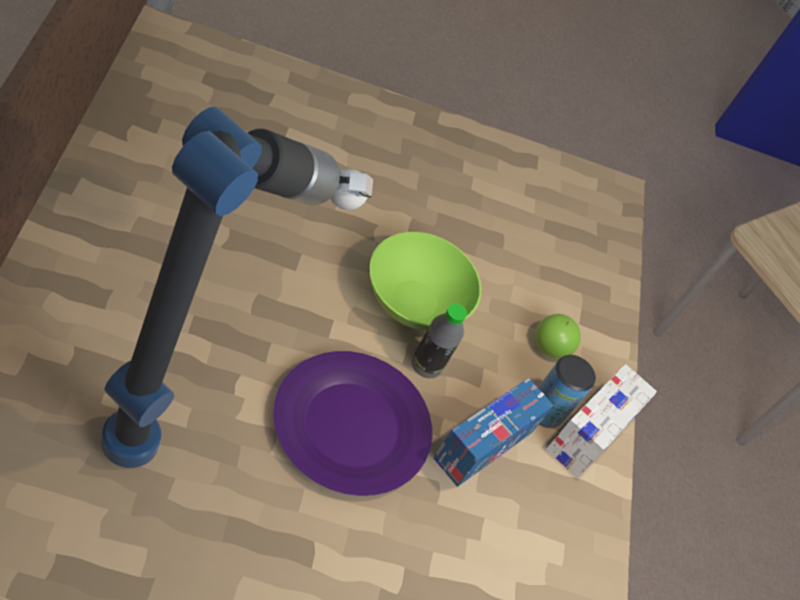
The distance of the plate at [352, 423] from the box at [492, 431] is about 0.7 feet.
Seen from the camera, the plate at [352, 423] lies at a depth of 5.3 feet.
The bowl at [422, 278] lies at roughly 5.9 feet from the camera.
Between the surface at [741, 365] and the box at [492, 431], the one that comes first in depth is the box at [492, 431].
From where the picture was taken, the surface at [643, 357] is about 9.8 feet away.
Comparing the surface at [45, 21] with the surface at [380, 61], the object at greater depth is the surface at [380, 61].
